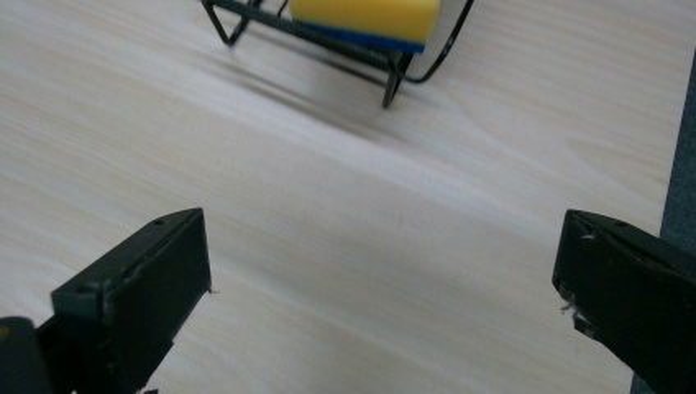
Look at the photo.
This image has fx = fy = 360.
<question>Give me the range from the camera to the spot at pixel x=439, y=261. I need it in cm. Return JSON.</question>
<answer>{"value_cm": 19.0}</answer>
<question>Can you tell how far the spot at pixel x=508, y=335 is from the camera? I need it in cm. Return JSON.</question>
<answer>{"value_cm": 18.0}</answer>
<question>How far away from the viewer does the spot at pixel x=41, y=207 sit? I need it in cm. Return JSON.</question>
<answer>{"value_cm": 19.6}</answer>
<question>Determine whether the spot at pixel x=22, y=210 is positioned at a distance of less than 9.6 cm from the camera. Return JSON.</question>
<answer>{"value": false}</answer>
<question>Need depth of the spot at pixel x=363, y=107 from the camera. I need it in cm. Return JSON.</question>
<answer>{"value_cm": 21.5}</answer>
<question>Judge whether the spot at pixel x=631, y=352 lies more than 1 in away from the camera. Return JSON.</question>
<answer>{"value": true}</answer>
